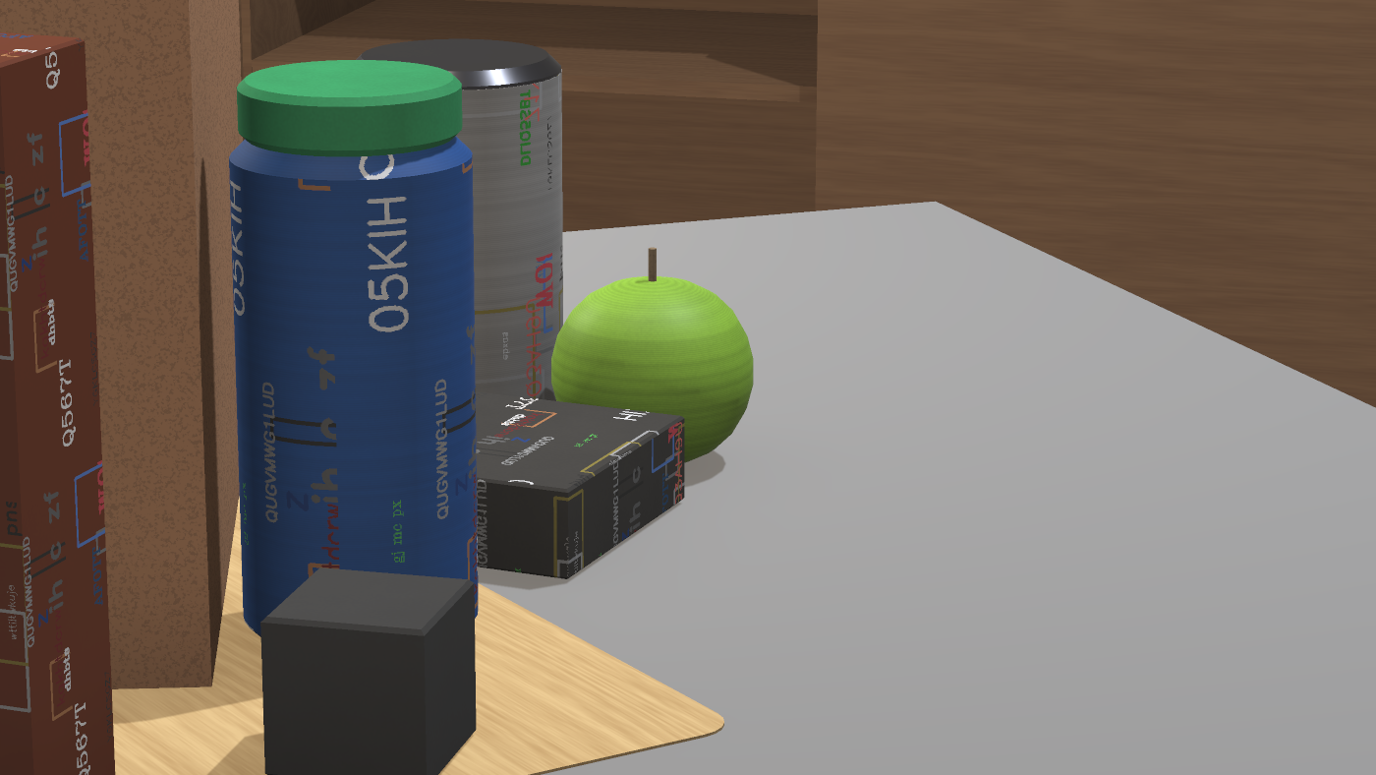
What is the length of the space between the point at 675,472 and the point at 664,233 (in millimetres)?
368

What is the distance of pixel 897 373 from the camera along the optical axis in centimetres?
121.0

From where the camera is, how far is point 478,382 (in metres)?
1.099

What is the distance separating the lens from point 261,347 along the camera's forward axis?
2.969 feet

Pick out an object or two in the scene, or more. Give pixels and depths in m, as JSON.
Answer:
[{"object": "jar", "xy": [353, 326], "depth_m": 0.895}]

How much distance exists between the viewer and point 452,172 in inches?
35.45

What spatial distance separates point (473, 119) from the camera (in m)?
1.077

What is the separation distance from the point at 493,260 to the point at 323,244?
204 mm

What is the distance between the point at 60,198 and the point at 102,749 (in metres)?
0.133

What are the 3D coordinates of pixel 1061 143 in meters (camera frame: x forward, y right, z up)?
(2.189, 0.229, 0.150)

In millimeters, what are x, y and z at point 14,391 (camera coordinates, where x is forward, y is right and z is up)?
(779, -147, -1)

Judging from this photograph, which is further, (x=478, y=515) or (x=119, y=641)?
(x=478, y=515)

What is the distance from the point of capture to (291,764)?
846mm

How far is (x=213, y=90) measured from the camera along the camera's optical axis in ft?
3.176

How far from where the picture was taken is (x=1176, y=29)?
7.069ft

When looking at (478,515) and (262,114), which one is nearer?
(262,114)

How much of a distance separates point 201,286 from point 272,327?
2.0 centimetres

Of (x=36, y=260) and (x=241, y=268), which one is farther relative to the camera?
(x=241, y=268)
